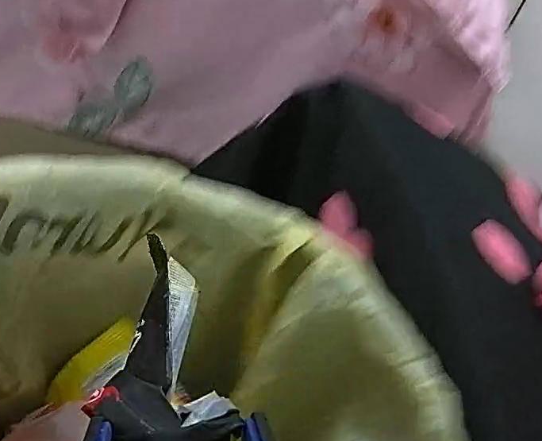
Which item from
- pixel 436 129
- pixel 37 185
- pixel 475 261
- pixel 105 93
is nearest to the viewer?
pixel 37 185

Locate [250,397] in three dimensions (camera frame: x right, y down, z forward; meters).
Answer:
(-0.009, 0.085, 0.224)

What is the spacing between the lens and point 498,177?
420mm

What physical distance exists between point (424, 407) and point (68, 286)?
0.153 metres

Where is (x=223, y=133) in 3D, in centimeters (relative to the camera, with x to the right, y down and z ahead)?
(-5.0, -9.6, 53.5)

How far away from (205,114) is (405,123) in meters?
0.236

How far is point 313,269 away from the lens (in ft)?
0.700

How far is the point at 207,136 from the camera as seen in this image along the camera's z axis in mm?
539

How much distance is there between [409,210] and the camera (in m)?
0.267

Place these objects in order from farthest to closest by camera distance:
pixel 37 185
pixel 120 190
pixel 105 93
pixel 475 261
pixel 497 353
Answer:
pixel 105 93 > pixel 475 261 > pixel 497 353 > pixel 120 190 > pixel 37 185

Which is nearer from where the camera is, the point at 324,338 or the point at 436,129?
the point at 324,338

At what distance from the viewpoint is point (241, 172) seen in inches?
17.43

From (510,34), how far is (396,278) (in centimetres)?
222.8

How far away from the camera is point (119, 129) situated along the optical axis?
0.536 metres

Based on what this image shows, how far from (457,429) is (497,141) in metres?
1.911

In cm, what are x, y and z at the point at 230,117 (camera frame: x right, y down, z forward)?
(-4.1, -11.2, 52.3)

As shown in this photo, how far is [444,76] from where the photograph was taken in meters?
0.470

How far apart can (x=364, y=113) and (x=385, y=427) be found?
0.231m

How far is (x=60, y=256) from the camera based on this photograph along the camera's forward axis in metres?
0.173

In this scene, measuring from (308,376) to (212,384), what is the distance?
60 mm

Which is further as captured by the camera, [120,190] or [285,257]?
[285,257]

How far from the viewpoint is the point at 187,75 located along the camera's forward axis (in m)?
0.496

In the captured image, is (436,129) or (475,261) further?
(436,129)
